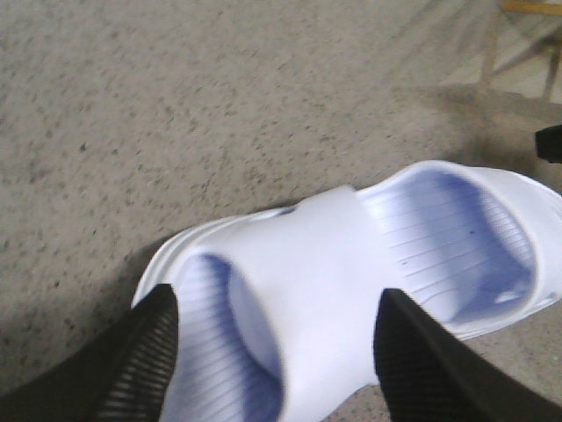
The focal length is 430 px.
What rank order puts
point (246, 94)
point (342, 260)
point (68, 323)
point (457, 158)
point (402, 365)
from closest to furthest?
point (402, 365)
point (68, 323)
point (342, 260)
point (246, 94)
point (457, 158)

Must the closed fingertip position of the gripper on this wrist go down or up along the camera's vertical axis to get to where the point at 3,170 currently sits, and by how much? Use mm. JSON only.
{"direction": "up", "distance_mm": 43}

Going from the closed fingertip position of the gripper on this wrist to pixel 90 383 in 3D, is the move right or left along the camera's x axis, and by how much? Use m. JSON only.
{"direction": "left", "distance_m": 0.030}

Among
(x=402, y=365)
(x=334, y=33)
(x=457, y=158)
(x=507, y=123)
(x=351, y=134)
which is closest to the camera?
(x=402, y=365)

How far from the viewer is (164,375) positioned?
0.102 meters

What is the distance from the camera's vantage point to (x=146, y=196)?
0.216 metres

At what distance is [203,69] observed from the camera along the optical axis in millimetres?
281

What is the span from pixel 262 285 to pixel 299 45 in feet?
0.819

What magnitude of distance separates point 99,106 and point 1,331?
116mm

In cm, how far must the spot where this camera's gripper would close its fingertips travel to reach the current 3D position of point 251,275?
5.4

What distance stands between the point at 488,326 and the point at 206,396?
13.4 centimetres

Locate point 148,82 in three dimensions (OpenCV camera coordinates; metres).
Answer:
(-0.076, -0.064, 0.251)

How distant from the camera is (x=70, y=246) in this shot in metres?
0.184

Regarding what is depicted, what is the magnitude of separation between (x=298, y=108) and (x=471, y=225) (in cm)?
14.4

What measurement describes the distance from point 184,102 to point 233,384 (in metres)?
0.162

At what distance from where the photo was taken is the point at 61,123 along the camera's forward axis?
0.682ft

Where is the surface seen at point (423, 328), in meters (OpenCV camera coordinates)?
(0.030, 0.028, 0.092)

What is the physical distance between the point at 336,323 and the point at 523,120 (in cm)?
55.3

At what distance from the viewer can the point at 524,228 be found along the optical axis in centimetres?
21.1

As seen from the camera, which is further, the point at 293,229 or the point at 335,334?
the point at 293,229

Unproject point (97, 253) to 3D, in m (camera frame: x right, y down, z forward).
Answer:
(-0.080, 0.026, 0.189)

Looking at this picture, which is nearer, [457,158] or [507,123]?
[457,158]

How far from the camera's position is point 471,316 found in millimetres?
217

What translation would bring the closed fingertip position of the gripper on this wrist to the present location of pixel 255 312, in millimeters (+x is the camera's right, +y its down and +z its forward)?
(-10, 13, 53)

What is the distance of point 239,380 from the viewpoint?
16.8 cm

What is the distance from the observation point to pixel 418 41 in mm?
516

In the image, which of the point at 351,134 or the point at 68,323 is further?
the point at 351,134
